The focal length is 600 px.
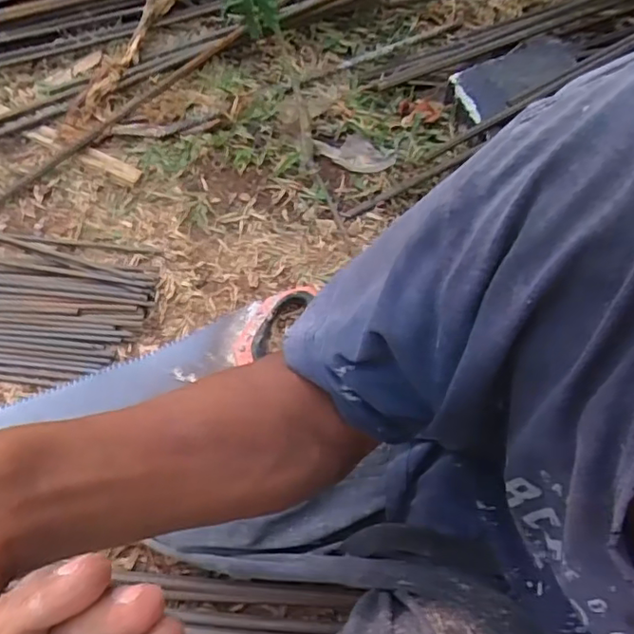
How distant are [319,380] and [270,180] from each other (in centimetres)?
60.1

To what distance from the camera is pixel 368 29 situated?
1.071 metres

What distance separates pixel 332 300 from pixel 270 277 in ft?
1.465

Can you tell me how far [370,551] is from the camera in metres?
0.462

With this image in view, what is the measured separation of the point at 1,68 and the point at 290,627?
926 mm

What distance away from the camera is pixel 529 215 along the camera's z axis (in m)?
0.226

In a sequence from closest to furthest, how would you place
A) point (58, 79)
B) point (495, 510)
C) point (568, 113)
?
point (568, 113) → point (495, 510) → point (58, 79)

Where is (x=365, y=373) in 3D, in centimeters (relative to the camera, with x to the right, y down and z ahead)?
(2.4, 2.9, 29.9)

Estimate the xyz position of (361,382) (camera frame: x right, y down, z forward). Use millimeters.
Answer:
(22, 34, 304)

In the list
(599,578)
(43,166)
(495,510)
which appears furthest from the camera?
(43,166)

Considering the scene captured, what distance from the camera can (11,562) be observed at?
20.0 centimetres

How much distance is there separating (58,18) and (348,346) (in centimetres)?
93.8

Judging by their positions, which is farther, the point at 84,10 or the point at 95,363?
the point at 84,10

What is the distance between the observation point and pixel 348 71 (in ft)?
3.303

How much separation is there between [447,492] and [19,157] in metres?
0.787

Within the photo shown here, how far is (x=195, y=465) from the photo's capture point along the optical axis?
27.0 cm

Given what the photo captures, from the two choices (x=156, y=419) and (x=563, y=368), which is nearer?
(x=563, y=368)

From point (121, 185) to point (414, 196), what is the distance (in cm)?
43.0

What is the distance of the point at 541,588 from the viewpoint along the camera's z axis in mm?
395

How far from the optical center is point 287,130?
905 millimetres

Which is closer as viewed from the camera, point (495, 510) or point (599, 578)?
point (599, 578)

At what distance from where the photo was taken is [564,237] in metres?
0.216

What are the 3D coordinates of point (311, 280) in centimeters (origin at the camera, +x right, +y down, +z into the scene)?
(-0.7, -4.9, 81.4)
